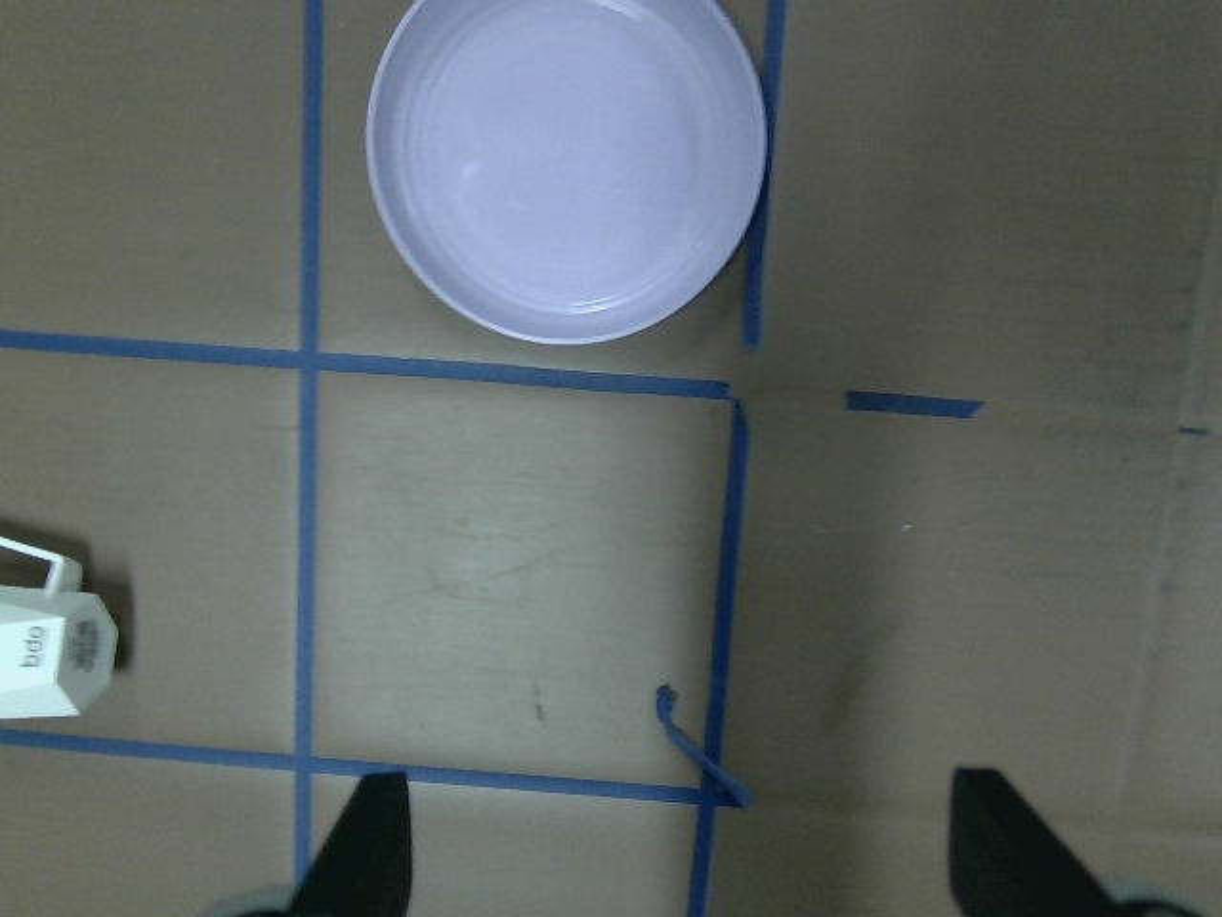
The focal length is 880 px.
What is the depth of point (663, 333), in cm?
48.1
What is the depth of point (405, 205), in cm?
45.7
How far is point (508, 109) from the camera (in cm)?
46.0
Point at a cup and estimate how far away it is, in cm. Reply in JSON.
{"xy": [58, 629], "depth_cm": 46.0}
